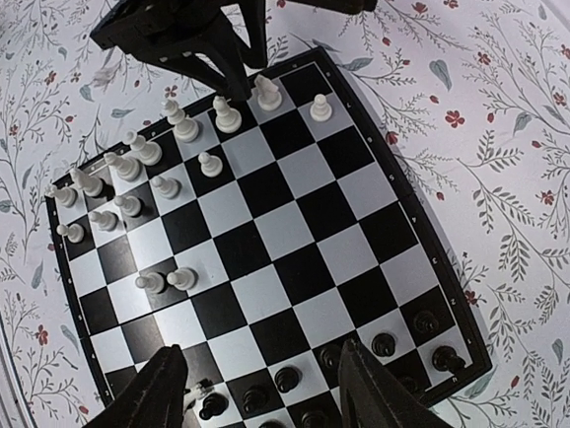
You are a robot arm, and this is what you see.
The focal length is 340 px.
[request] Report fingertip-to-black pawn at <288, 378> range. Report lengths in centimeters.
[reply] 12.1
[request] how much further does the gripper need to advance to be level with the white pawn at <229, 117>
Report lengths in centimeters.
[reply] 17.7
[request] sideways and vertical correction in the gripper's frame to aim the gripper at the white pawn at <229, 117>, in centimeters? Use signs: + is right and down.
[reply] (-2.0, -3.2)
